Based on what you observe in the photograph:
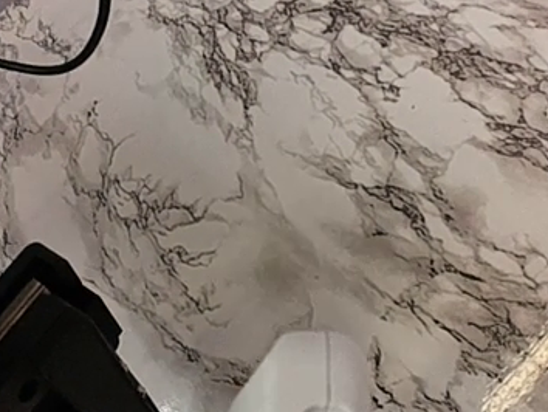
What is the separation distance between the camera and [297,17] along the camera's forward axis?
1.140 feet

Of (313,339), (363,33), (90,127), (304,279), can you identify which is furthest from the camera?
(90,127)

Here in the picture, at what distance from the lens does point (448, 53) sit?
11.67 inches

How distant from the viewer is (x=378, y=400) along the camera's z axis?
23.7 centimetres

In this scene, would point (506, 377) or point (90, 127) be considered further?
point (90, 127)

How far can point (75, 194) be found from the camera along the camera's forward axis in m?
0.355

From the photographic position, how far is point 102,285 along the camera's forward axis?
1.039 feet

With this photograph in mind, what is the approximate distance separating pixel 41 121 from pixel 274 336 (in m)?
0.269

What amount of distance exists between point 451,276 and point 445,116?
0.090 meters

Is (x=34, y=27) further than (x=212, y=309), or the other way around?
(x=34, y=27)

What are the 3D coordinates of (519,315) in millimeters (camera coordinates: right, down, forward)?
(115, 51, 229)

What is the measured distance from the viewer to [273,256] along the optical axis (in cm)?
28.5

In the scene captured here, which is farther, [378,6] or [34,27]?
[34,27]

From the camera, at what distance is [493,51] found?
0.940ft

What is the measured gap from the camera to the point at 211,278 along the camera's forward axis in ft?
0.963

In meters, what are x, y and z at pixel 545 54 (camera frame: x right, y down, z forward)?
(0.158, -0.087, 0.274)

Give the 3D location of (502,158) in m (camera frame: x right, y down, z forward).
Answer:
(0.119, -0.025, 0.261)

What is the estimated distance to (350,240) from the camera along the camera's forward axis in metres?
0.274

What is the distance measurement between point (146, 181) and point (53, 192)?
0.272 feet

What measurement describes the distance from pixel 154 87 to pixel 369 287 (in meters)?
0.211

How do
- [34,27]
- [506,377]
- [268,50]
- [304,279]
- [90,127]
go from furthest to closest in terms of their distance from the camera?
1. [34,27]
2. [90,127]
3. [268,50]
4. [304,279]
5. [506,377]

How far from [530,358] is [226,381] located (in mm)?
151

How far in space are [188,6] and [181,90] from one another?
0.083 metres
